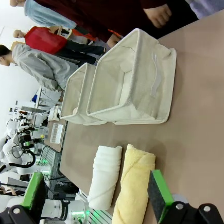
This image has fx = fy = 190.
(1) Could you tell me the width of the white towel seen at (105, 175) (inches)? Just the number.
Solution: 3.2
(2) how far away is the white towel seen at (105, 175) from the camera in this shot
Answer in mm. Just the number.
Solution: 567
